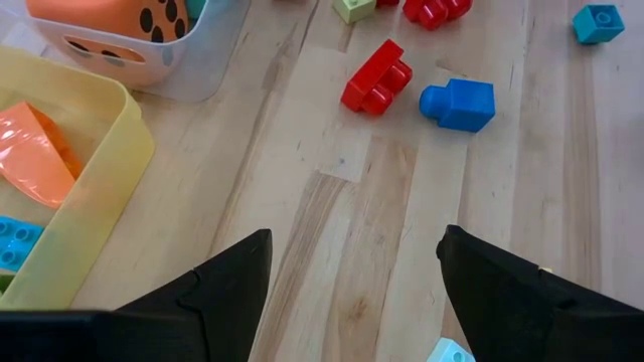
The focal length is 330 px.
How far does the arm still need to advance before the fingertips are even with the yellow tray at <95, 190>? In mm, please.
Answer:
104mm.
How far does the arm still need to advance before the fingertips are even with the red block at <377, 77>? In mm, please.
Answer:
194mm.
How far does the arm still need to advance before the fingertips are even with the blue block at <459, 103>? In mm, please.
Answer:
183mm.
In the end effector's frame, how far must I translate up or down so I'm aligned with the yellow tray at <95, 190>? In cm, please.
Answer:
Down: 2.2cm.
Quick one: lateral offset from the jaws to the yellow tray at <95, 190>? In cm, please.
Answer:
Left: 16.4cm.
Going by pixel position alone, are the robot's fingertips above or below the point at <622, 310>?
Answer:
Above.
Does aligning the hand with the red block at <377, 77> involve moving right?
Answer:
Yes.
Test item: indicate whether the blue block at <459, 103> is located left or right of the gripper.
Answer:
Right.
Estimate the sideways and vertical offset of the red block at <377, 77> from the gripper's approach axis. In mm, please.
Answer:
Right: 34mm, then up: 46mm.
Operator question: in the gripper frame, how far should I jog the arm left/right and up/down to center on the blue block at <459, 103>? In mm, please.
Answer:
Right: 102mm, then up: 26mm.
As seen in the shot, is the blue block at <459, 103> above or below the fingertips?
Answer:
Above.
